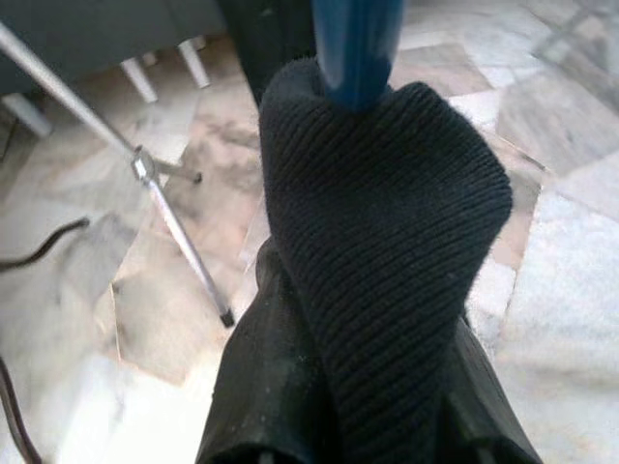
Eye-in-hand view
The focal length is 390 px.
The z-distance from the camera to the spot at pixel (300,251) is 6 cm.
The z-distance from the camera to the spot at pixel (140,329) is 85 cm.
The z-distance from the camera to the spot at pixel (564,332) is 71 cm.
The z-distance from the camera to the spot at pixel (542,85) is 102 cm.
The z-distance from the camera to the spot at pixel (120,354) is 82 cm.
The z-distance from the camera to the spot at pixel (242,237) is 92 cm.
